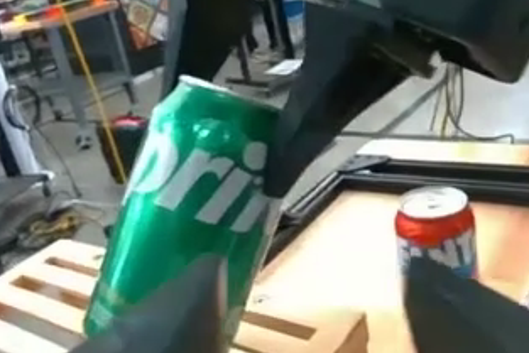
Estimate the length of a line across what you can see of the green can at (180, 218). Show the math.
Physical size ≈ 6.1 cm
Edges: (124, 201), (267, 246)
Size in pixels = √((267 - 124)² + (246 - 201)²) = 150 px
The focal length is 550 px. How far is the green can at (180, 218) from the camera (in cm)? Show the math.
Distance from the camera = focal length × physical size / size in pixels = 550 × 6.1 / 150 = 22.4 cm
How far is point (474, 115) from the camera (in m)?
3.198
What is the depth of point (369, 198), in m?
0.732
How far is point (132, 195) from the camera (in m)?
0.220
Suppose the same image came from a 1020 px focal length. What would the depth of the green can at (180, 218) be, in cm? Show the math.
Distance from the camera = focal length × physical size / size in pixels = 1020 × 6.1 / 150 = 41.5 cm
